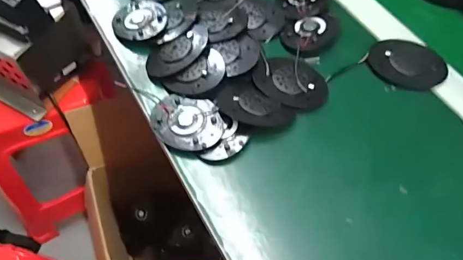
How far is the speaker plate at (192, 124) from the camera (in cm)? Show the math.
Endpoints: (151, 124), (226, 124)
Real span ≈ 8.3 cm
Span in pixels = 226 - 151 = 75 px
Focal length ≈ 390 px
Distance from the camera = focal length × real span / span in pixels = 390 × 8.3 / 75 = 43.2 cm
